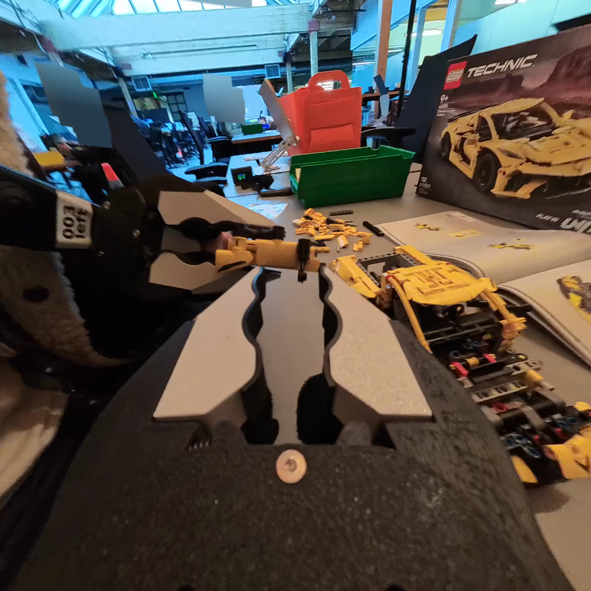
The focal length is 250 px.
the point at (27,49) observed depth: 426.6 cm
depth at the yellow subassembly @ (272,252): 14.3 cm
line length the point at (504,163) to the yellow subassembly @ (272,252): 54.9 cm
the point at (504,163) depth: 45.5 cm
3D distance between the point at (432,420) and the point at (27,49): 757.8 cm
